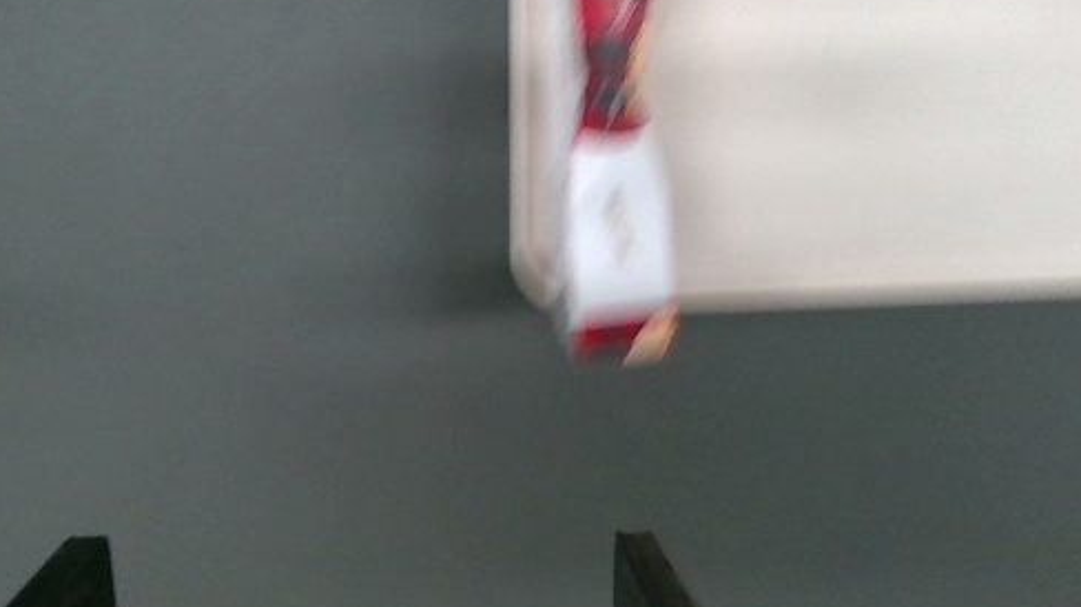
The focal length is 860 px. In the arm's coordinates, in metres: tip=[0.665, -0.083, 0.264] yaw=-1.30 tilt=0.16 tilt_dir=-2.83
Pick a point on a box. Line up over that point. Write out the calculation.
Box: pixel (610, 54)
Where the gripper would land: (386, 210)
Gap right in the picture ≈ 0.082 m
Gap up in the picture ≈ 0.074 m
Picture right, in the arm's axes = (cos(yaw), sin(yaw)) = (cos(-1.30), sin(-1.30)) = (0.267, -0.964)
Picture up, in the arm's axes = (-sin(yaw), cos(yaw)) = (0.964, 0.267)
Move = gap right · picture right + gap up · picture up = 0.082 · (0.267, -0.964) + 0.074 · (0.964, 0.267) = (0.093, -0.059) m
Target = tip + move = (0.665, -0.083) + (0.093, -0.059) = (0.758, -0.142) m
Length of the move = √(0.093² + (-0.059)²) = 0.110 m
Already lined up (within 0.02 m)? 0.110 ≥ 0.02, so no
